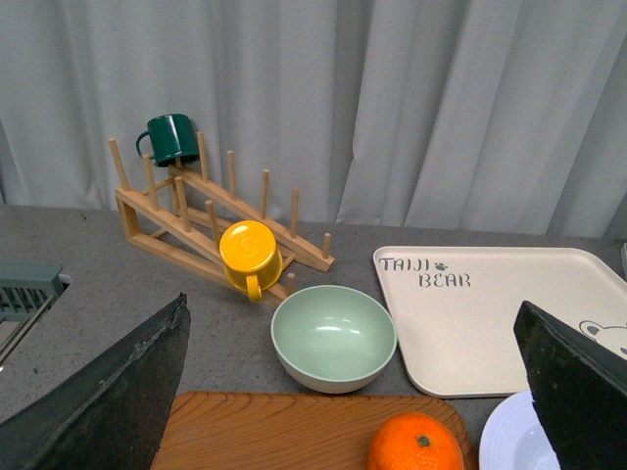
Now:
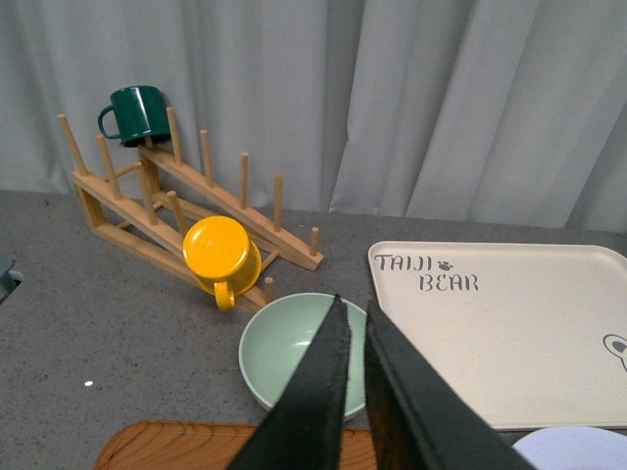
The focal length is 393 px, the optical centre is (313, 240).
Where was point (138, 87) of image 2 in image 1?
[171, 115]
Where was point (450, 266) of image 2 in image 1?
[445, 267]
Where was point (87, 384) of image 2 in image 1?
hidden
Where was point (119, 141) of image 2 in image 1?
[153, 161]
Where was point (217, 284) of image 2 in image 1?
[248, 277]
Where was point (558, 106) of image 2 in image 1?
[533, 127]
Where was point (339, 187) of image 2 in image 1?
[345, 200]
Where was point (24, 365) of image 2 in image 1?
[83, 350]
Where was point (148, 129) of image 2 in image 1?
[179, 151]
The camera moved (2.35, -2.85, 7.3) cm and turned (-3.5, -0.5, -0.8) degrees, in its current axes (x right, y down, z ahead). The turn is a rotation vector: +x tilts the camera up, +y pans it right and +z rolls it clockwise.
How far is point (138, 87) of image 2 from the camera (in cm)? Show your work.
In image 1: (171, 115)
Lens distortion: small
With the camera's turn undone = (171, 115) rotated by (3.5, 0.5, 0.8) degrees = (174, 86)
Parallax in x = 174 - 138 = 36 px
Pixels from centre = 174 - 313 = -139 px
Depth = (focal length × move right - pixels from centre × move ahead) / parallax = (393 × 2.35 - (-139) × 7.3) / 36 = (923.55 - (-1014.7)) / 36 = 1938.25 / 36 = 53.8 cm
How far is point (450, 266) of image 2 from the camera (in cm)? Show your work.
In image 1: (445, 267)
Lens distortion: small
With the camera's turn undone = (445, 267) rotated by (3.5, 0.5, 0.8) degrees = (448, 245)
Parallax in y = 245 - 266 = -21 px
Pixels from centre = 245 - 240 = 5 px
Depth = (focal length × move down - pixels from centre × move ahead) / parallax = (393 × (-2.85) - 5 × 7.3) / (-21) = (-1120.05 - 36.5) / (-21) = -1156.55 / (-21) = 55.1 cm
